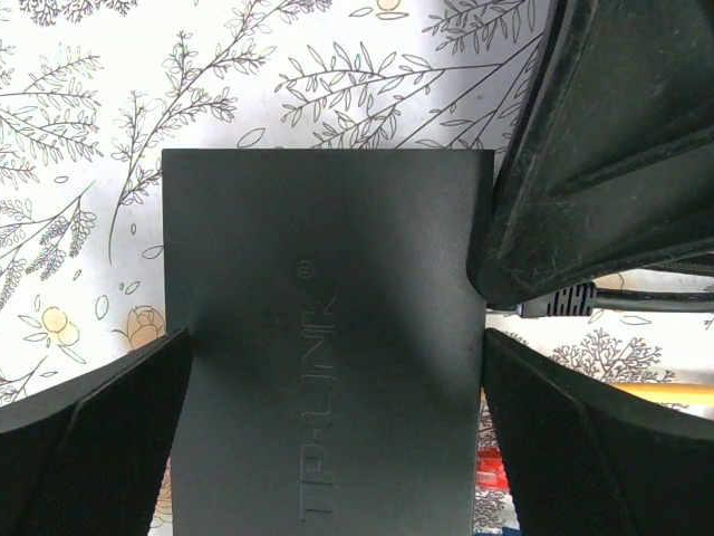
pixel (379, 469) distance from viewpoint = 147 mm.
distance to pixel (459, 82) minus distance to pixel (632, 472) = 87 mm.
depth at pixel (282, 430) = 149 mm.
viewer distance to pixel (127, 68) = 169 mm.
